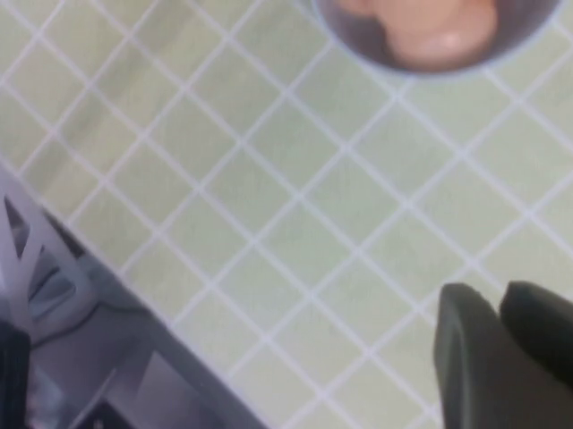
The spot at pixel <529, 292> sits 10.7 cm from the camera.
The real-world distance between the spot at pixel <104, 92> and the spot at pixel <529, 292> is approximately 30.1 cm.
From where the picture was taken, the spot at pixel <78, 315> is about 36.3 cm away.
The straight-line distance between the spot at pixel <432, 29> and the spot at pixel <253, 277> is 17.1 cm.
